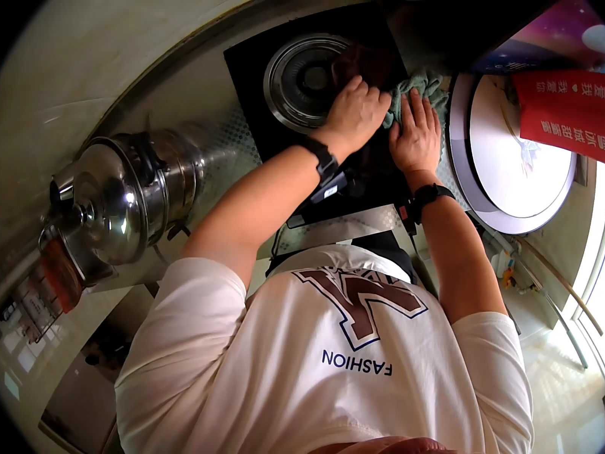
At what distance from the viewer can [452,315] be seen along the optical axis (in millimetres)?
211

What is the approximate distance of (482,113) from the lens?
309mm

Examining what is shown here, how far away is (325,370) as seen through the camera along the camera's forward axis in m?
0.162

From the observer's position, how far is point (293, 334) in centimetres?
18.6

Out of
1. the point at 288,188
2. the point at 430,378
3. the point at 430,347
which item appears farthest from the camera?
the point at 288,188

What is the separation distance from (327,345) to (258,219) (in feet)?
0.530

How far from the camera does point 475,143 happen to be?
13.35 inches

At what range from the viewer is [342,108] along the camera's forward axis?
30.3cm

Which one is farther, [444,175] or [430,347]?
[444,175]

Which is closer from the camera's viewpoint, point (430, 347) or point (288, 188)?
point (430, 347)

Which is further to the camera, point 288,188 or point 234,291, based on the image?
point 288,188

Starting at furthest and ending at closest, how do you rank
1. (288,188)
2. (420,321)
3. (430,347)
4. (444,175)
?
(444,175), (288,188), (420,321), (430,347)

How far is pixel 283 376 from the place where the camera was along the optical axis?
150mm

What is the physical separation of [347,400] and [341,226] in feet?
1.485

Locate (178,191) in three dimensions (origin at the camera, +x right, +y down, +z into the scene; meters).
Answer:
(-0.255, -0.074, 0.426)

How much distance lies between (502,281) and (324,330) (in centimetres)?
97.6

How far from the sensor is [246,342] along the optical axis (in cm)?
17.3

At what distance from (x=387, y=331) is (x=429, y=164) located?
30.6 centimetres

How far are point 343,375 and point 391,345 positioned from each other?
0.164ft

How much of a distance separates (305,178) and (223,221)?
0.122 meters

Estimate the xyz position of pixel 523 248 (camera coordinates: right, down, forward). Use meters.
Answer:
(0.821, 0.070, 0.562)

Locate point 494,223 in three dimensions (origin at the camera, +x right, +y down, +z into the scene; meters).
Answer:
(0.442, -0.014, 0.400)

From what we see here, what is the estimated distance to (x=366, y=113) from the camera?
301mm
